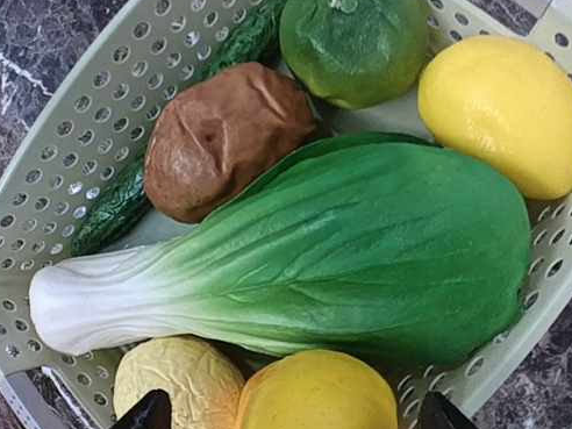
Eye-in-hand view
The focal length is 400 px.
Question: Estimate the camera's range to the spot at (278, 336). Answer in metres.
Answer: 0.142 m

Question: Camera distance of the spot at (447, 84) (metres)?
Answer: 0.148 m

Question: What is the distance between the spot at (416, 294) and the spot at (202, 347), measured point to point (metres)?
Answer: 0.108 m

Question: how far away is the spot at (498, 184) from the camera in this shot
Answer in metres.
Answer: 0.118 m

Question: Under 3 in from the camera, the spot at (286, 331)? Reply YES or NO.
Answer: NO

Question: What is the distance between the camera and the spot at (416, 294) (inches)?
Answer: 4.7 in

